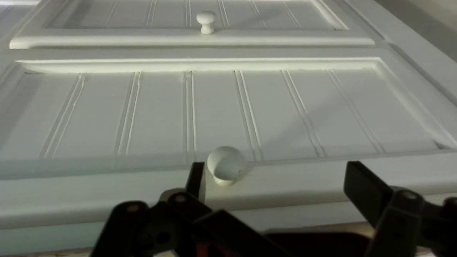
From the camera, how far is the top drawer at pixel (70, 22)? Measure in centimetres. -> Its depth is about 35.9 centimetres.
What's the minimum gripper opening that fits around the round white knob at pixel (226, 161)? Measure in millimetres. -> About 25 millimetres across.
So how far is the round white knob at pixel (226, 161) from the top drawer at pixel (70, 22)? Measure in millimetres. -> That's roughly 328 millimetres.
